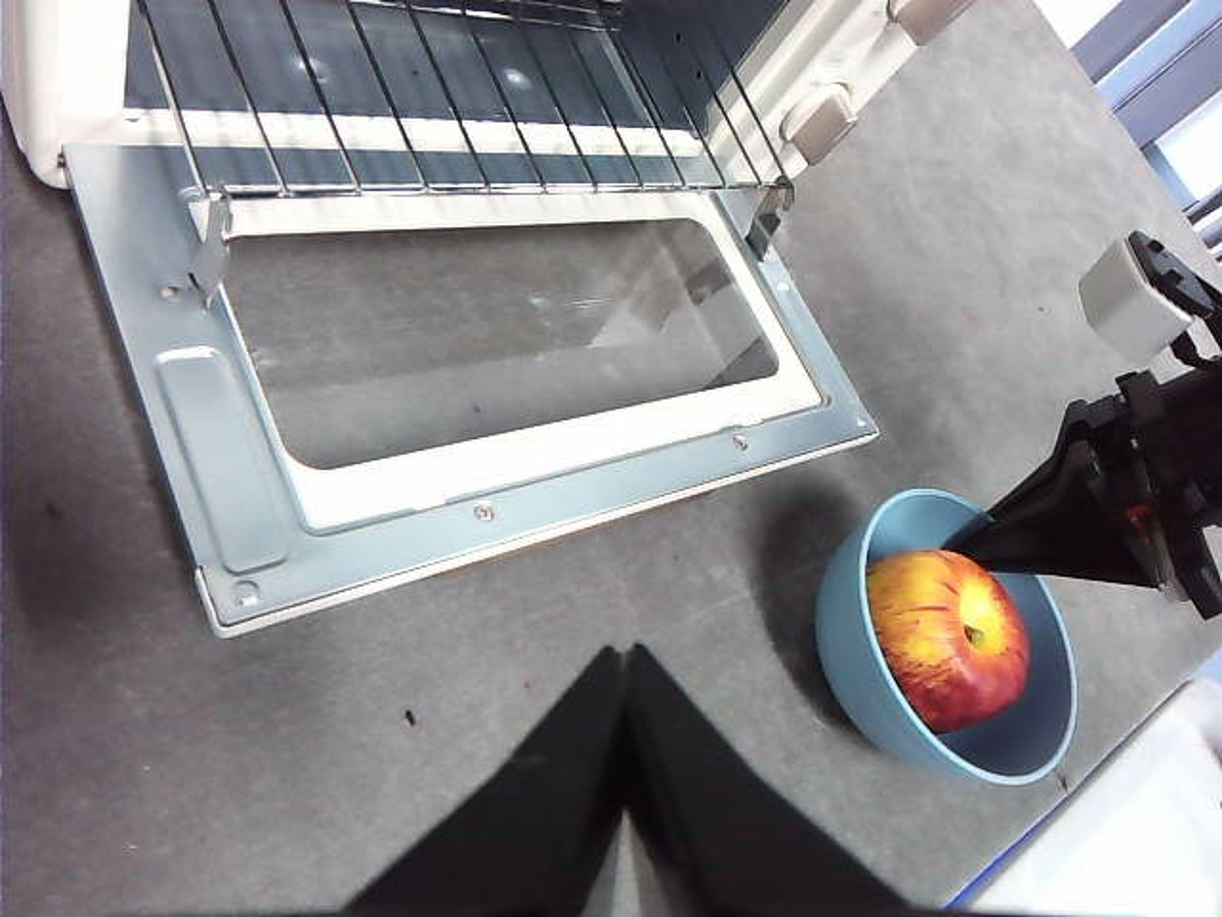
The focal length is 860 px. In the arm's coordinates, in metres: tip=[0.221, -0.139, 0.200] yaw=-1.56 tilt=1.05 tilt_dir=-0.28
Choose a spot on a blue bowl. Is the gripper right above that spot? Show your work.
Blue bowl: pixel (869, 660)
Spot straight below the gripper: (353, 888)
Gap right in the image: about 0.169 m
Gap up in the image: about 0.081 m
Image right, in the arm's axes = (cos(yaw), sin(yaw)) = (cos(-1.56), sin(-1.56)) = (0.011, -1.000)
Image up, in the arm's axes = (-sin(yaw), cos(yaw)) = (1.000, 0.011)
Move = gap right * image right + gap up * image up = 0.169 * (0.011, -1.000) + 0.081 * (1.000, 0.011) = (0.083, -0.168) m
Goal = tip + move = (0.221, -0.139) + (0.083, -0.168) = (0.304, -0.307) m
Length of the move = sqrt(0.083^2 + (-0.168)^2) = 0.187 m
Lined up (within 0.02 m)? 0.187 >= 0.02, so no
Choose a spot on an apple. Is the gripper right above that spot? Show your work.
Apple: pixel (949, 637)
Spot straight below the gripper: (353, 888)
Gap right in the image: about 0.207 m
Gap up in the image: about 0.096 m
Image right, in the arm's axes = (cos(yaw), sin(yaw)) = (cos(-1.56), sin(-1.56)) = (0.011, -1.000)
Image up, in the arm's axes = (-sin(yaw), cos(yaw)) = (1.000, 0.011)
Move = gap right * image right + gap up * image up = 0.207 * (0.011, -1.000) + 0.096 * (1.000, 0.011) = (0.098, -0.206) m
Goal = tip + move = (0.221, -0.139) + (0.098, -0.206) = (0.319, -0.345) m
Length of the move = sqrt(0.098^2 + (-0.206)^2) = 0.228 m
Lined up (within 0.02 m)? 0.228 >= 0.02, so no
